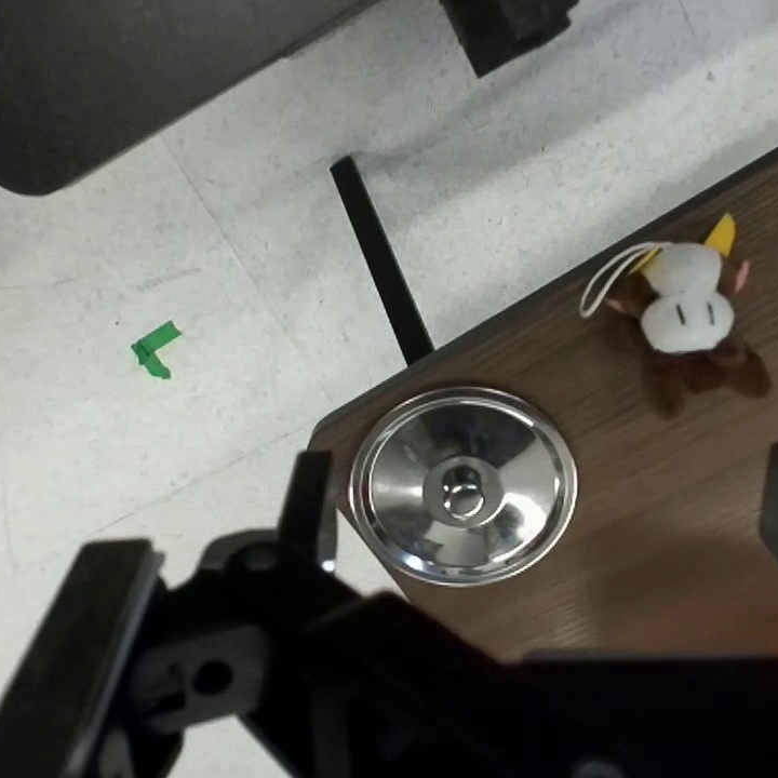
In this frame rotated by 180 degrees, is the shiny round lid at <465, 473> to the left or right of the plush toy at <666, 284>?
right
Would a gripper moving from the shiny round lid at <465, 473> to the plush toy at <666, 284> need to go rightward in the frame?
yes
